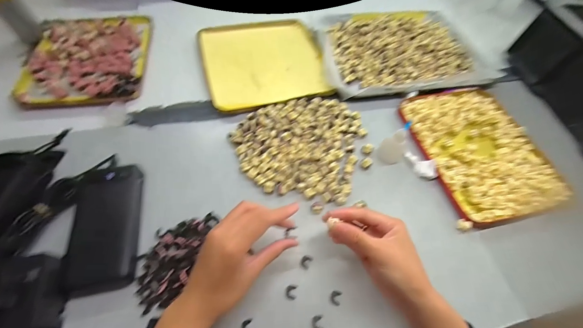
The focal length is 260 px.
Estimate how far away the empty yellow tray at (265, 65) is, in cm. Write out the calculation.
Opposite edges: (204, 73), (319, 50)
Real size: about 23.9 cm
Apparent size = sqrt((319 - 204)^2 + (73 - 50)^2) = 117 px
Distance from the camera = focal length * real size / apparent size = 260 * 23.9 / 117 = 53.1 cm
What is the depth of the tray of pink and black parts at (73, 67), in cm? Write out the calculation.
Opposite edges: (22, 67), (147, 60)
Real size: about 23.8 cm
Apparent size = sqrt((147 - 22)^2 + (67 - 60)^2) = 125 px
Distance from the camera = focal length * real size / apparent size = 260 * 23.8 / 125 = 49.5 cm
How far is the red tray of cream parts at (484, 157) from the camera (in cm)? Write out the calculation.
Opposite edges: (447, 91), (524, 216)
Real size: about 25.3 cm
Apparent size = sqrt((524 - 447)^2 + (216 - 91)^2) = 147 px
Distance from the camera = focal length * real size / apparent size = 260 * 25.3 / 147 = 44.7 cm
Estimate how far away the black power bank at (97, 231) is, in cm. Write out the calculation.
Opposite edges: (108, 167), (96, 293)
Real size: about 16.0 cm
Apparent size = sqrt((108 - 96)^2 + (293 - 167)^2) = 127 px
Distance from the camera = focal length * real size / apparent size = 260 * 16.0 / 127 = 32.8 cm
